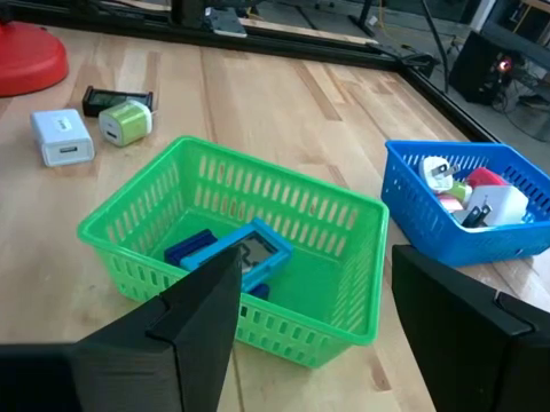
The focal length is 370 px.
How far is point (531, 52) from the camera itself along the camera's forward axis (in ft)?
9.435

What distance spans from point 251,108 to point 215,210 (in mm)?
197

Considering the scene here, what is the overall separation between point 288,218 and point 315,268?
0.136 ft

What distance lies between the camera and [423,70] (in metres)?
0.650

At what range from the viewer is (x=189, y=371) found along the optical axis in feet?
0.219

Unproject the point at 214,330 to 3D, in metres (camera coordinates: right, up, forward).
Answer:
(-0.013, -0.026, 0.080)

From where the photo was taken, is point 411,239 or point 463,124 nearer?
point 411,239

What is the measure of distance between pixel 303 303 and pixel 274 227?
6.2cm

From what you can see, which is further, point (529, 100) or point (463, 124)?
point (529, 100)

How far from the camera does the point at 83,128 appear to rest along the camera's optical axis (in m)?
0.306

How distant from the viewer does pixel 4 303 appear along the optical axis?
0.695 ft

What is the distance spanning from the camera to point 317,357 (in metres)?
0.197

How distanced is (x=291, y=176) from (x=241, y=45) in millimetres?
398

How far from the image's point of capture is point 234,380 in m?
0.202

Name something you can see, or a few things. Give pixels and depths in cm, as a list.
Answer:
- blue tray [520,239]: 28.7 cm
- green tray [131,206]: 22.5 cm

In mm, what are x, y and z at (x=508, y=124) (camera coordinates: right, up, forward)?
(1888, 663, 2926)

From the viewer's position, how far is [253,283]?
22.3 centimetres

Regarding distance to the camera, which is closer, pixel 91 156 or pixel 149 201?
pixel 149 201
